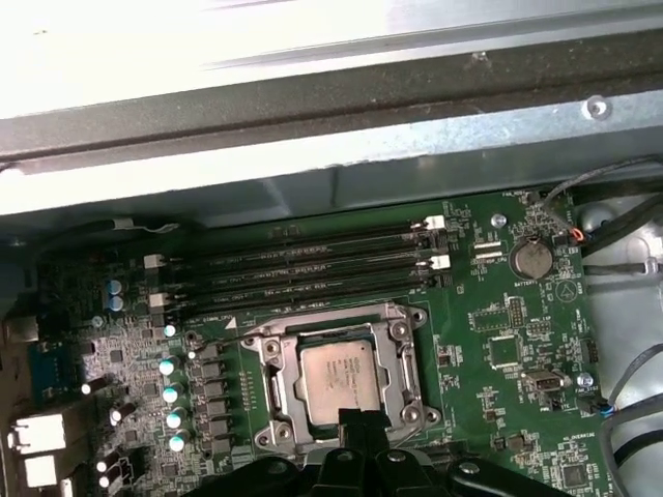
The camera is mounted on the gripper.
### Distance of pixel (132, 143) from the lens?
79 mm.

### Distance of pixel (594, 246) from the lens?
238 mm.

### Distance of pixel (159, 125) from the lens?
78 mm.

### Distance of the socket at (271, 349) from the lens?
221 mm.

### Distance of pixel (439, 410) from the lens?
226 mm.

